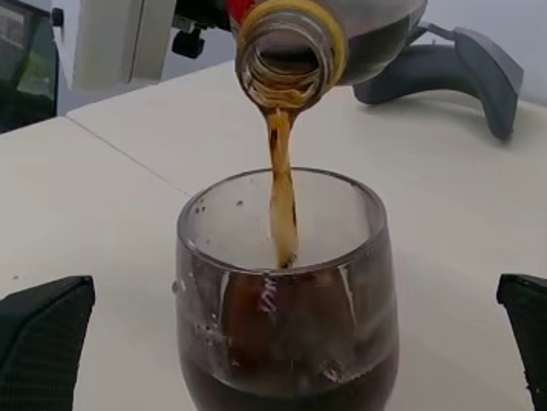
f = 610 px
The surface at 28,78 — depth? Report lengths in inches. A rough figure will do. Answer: 36
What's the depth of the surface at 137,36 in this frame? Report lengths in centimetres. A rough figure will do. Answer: 16
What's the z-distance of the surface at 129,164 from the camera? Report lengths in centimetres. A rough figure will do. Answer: 56
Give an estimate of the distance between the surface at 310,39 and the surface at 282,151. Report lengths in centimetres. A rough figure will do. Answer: 3
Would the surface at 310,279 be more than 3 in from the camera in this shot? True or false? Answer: true
